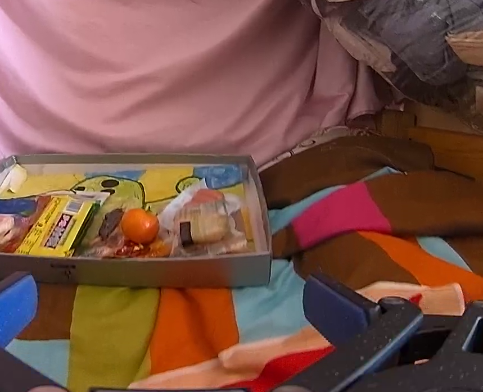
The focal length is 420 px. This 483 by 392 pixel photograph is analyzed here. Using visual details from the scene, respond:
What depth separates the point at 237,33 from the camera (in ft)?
1.96

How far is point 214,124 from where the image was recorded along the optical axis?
60.6 cm

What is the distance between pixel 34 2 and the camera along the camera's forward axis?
0.53 meters

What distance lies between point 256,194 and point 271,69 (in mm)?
246

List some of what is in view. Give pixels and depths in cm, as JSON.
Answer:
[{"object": "orange fruit", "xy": [139, 224], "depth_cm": 37.2}, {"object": "shallow grey box", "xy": [99, 271], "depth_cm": 34.3}, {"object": "striped blanket", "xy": [391, 269], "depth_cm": 31.8}, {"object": "pink sheet", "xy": [76, 11], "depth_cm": 55.6}, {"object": "yellow bar", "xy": [59, 227], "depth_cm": 38.1}]

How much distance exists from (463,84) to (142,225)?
36.9 cm

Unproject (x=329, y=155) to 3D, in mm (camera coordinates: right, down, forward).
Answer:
(108, -48, 499)

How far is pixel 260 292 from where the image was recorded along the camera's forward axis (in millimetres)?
356

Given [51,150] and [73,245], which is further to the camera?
[51,150]

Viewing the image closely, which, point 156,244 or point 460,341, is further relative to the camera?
point 156,244

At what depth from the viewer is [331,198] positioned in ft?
1.37

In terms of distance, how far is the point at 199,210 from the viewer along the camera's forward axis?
0.38m

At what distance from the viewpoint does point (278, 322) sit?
32.2 centimetres

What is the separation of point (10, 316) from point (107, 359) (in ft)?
0.74

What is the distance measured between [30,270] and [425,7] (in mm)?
469

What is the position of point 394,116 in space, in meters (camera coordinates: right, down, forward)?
(0.259, -0.129, 0.657)

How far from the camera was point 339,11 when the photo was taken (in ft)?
1.61

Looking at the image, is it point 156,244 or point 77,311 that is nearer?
point 77,311
